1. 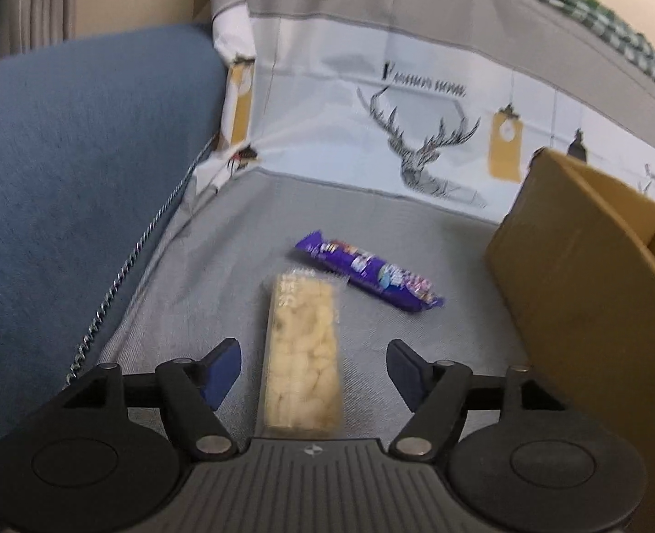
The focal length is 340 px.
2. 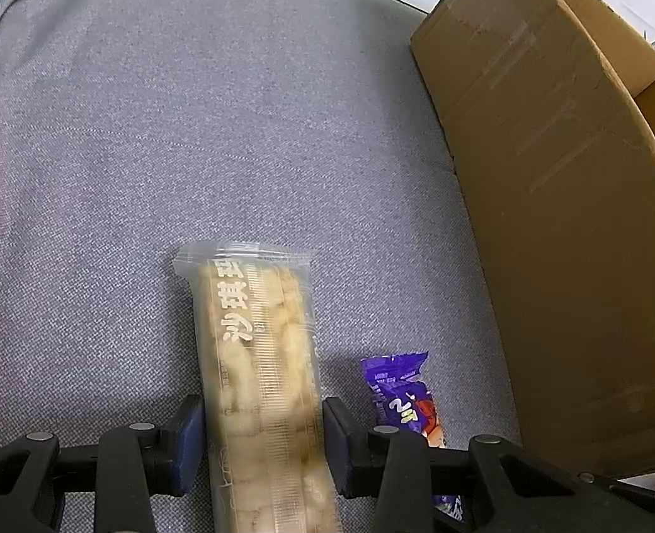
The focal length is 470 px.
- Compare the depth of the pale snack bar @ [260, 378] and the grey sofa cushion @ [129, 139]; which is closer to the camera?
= pale snack bar
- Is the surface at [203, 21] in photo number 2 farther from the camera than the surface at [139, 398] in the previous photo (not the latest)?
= Yes
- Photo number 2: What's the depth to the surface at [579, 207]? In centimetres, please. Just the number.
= 21.2
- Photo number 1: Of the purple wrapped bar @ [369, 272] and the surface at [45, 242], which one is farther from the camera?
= purple wrapped bar @ [369, 272]
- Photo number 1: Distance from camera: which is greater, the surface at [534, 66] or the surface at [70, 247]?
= surface at [534, 66]
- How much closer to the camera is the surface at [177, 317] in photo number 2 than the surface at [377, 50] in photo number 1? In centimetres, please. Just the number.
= 24.8
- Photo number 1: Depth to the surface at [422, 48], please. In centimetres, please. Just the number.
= 42.2
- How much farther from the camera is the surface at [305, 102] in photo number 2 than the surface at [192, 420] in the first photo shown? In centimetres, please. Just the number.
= 20.3
